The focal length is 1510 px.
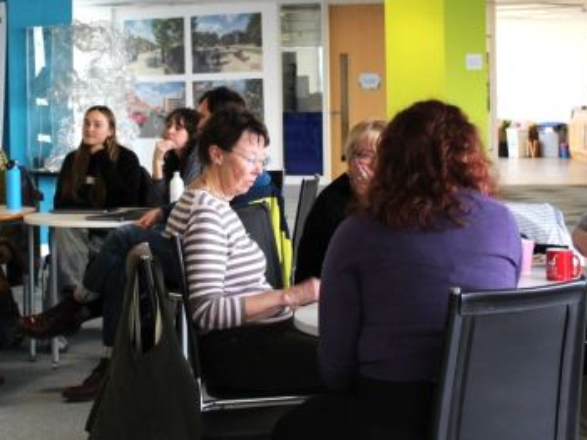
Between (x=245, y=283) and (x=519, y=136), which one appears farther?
(x=519, y=136)

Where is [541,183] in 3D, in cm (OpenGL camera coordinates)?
(352, 52, -2156)

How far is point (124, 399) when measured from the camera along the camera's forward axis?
142 inches

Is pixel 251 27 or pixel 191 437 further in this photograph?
pixel 251 27

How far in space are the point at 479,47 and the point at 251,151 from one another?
13.6 meters

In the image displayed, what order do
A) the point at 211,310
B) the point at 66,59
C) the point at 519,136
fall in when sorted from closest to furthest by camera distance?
1. the point at 211,310
2. the point at 66,59
3. the point at 519,136

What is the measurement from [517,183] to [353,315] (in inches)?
735

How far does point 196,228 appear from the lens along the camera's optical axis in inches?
167

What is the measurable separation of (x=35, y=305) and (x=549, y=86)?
22913 mm

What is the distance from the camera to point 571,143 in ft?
95.5

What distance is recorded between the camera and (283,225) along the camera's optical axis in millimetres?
5794

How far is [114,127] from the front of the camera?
822 centimetres

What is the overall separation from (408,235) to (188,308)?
47.9 inches

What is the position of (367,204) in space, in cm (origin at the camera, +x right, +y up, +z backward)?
(16, 3, -323)

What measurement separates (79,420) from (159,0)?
15.6 meters

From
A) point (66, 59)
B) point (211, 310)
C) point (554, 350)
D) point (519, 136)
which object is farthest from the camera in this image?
point (519, 136)

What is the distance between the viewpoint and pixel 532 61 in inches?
1235

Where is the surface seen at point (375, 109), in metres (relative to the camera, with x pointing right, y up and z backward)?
(1.20, 1.62, -22.17)

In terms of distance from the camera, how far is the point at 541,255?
4.94m

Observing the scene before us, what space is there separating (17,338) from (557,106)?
80.1 ft

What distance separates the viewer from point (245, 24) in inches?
860

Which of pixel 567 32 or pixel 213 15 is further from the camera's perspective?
pixel 567 32

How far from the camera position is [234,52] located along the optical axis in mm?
21946
